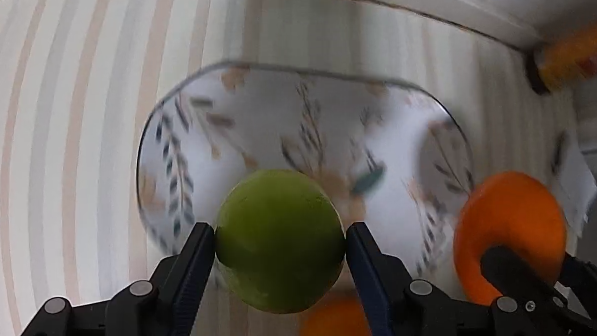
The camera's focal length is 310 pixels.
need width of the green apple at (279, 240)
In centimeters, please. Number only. 4.8
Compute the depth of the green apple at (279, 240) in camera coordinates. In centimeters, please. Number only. 10.2
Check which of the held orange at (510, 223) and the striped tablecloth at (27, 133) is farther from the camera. striped tablecloth
